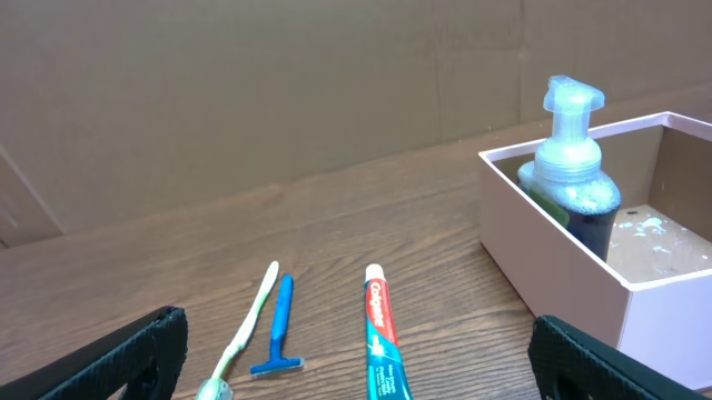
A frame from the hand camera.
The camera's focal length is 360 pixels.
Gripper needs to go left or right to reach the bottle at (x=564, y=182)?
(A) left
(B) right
(B)
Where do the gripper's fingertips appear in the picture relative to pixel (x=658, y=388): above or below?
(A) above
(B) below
(A)
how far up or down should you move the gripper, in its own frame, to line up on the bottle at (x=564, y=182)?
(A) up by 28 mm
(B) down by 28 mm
(B)
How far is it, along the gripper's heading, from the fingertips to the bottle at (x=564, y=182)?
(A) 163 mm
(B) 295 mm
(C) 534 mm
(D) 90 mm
(A)
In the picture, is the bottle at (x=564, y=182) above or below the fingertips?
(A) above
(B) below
(A)
